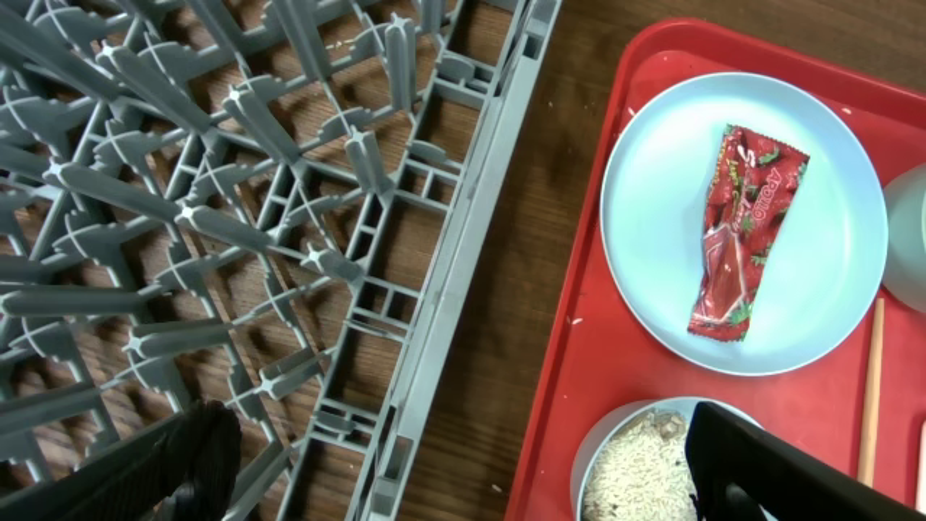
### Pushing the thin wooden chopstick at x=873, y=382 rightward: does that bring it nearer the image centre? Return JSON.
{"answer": "no"}

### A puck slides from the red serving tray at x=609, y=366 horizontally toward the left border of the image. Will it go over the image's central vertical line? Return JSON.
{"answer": "yes"}

